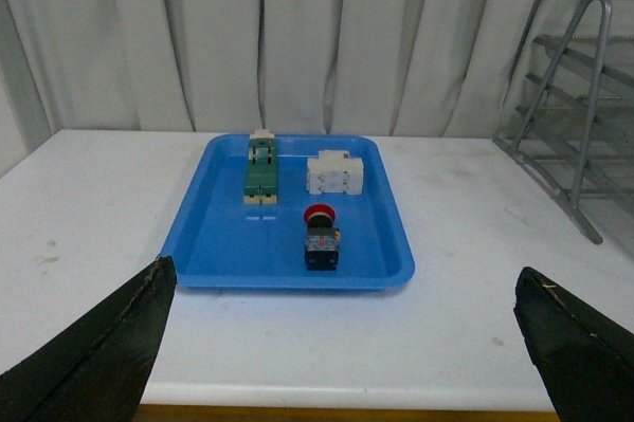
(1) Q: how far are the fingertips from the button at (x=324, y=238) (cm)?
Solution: 35.4
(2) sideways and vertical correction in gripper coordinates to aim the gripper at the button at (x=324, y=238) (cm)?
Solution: right by 1.7; down by 21.6
